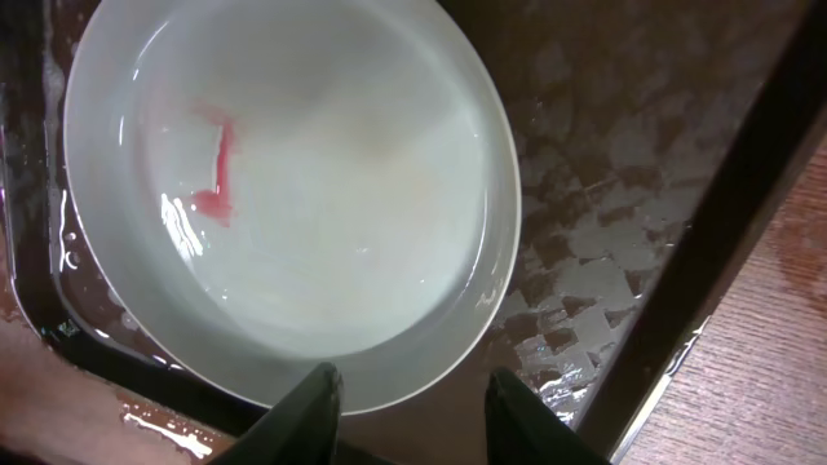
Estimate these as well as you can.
1. Approach-axis distance from fingertips to the wet tray at (583, 194), please. Answer in metres.
0.08 m
2. Does the ray from the fingers go within 0.03 m of the wet tray at (583, 194)? Yes or no?
no
